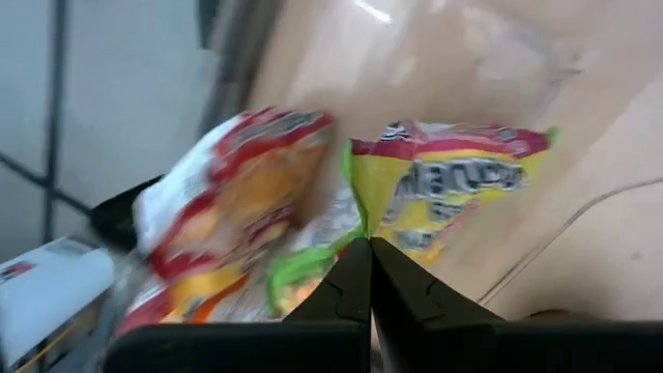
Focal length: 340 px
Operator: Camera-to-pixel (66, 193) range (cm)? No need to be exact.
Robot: Roughly 151 cm
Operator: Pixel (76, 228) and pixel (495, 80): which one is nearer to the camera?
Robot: Pixel (495, 80)
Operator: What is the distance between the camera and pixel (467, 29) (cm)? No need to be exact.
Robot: Roughly 18 cm
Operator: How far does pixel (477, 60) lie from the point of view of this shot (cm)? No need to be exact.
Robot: Roughly 19 cm
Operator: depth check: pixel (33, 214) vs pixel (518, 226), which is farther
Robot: Pixel (33, 214)
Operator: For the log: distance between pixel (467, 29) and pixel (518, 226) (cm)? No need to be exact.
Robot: Roughly 13 cm
